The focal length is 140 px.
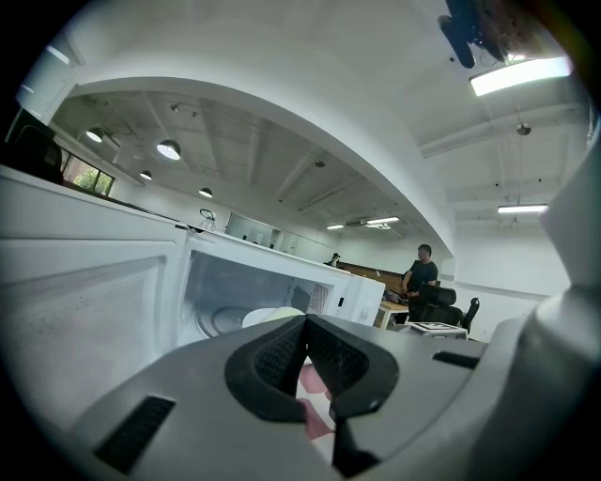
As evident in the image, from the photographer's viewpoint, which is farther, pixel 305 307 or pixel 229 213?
pixel 229 213

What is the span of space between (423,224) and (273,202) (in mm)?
4635

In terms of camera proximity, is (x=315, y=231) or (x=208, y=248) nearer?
(x=208, y=248)

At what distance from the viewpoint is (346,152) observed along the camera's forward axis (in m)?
1.238

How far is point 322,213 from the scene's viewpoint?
5434mm

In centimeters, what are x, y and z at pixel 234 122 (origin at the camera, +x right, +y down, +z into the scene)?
(-146.7, -256.3, 230.4)

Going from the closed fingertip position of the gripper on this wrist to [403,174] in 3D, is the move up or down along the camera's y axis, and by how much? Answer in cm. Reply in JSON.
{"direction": "up", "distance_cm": 98.9}

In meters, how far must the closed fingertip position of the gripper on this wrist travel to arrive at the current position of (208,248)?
0.171

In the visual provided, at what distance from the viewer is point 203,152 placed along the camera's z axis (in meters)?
3.281

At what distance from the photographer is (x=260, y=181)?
14.837 feet

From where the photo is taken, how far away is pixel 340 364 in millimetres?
66

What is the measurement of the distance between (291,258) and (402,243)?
16.602 feet

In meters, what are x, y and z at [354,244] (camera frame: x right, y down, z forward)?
(1.977, 0.063, 5.326)

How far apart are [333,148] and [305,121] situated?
383mm

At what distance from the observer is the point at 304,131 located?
3.674 ft

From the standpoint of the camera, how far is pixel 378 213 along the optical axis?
428.5 cm

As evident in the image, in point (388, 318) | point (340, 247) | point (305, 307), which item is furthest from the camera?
point (340, 247)

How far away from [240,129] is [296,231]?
3.771 meters

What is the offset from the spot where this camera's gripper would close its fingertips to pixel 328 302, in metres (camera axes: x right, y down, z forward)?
(0.046, 0.077, 0.184)

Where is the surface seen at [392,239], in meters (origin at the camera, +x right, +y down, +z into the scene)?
(3.041, -0.139, 4.425)

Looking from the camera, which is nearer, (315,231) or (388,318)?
(388,318)

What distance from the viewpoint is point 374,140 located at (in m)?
1.359

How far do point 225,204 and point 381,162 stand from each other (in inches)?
192.69

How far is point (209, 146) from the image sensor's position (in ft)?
9.853

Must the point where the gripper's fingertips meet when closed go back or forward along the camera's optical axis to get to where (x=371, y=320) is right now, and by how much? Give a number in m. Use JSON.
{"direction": "forward", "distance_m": 0.194}

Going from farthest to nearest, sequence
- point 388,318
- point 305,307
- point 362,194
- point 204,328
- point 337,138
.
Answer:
point 362,194 > point 388,318 > point 337,138 > point 305,307 > point 204,328

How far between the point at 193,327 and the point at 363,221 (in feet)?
16.116
